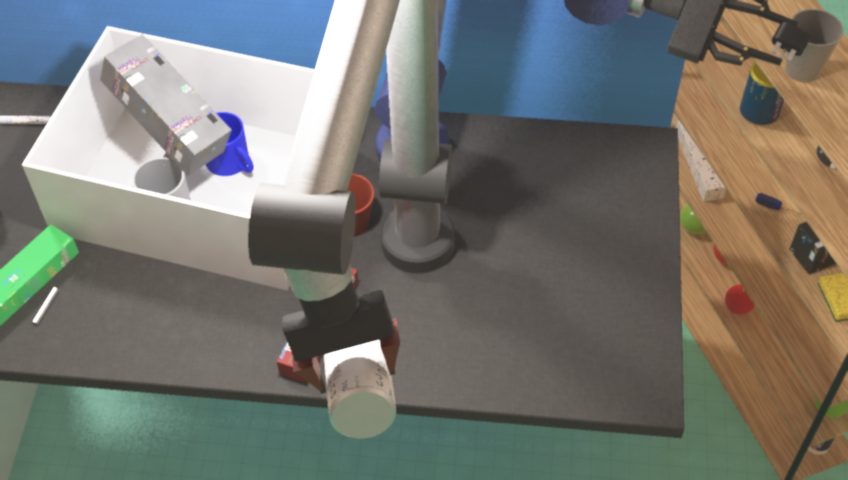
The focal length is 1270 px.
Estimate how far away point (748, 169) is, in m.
2.508
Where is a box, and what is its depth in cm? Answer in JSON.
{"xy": [164, 104], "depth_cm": 190.9}
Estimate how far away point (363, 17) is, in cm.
133.0
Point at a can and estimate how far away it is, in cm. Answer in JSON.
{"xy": [359, 391], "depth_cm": 137.7}
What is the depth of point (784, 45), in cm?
171.8
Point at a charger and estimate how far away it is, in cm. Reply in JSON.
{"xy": [790, 40], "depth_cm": 170.8}
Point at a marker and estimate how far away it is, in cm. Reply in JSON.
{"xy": [24, 119], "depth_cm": 214.5}
